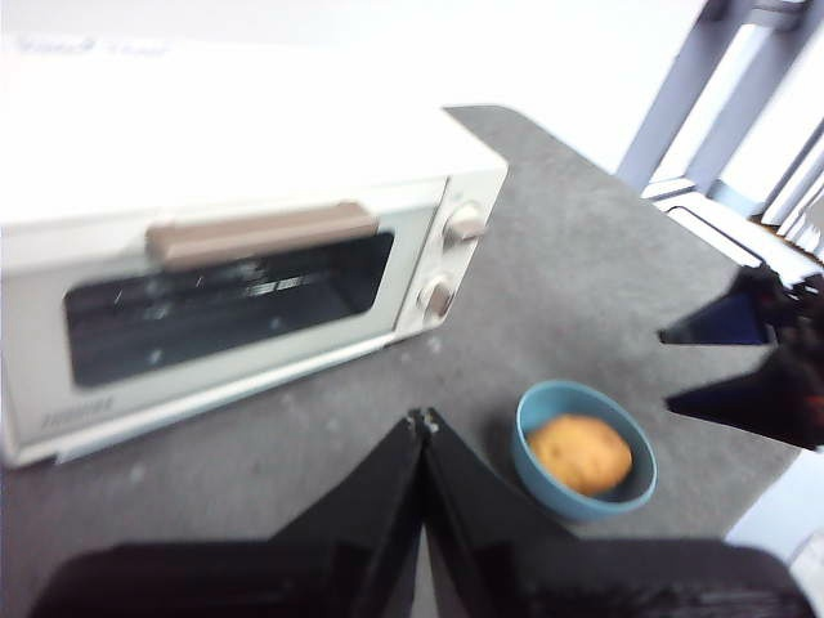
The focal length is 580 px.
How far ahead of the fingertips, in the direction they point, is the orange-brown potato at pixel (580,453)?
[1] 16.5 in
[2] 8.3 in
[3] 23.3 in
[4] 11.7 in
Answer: [4]
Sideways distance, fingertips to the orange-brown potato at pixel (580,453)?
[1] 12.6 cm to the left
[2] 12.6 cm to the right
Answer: [2]
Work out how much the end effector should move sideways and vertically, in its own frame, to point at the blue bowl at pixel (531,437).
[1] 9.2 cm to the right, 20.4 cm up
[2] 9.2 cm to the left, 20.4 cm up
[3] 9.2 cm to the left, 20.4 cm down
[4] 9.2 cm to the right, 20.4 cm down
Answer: [4]
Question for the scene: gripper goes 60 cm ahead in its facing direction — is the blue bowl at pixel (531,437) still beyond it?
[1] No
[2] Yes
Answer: [1]
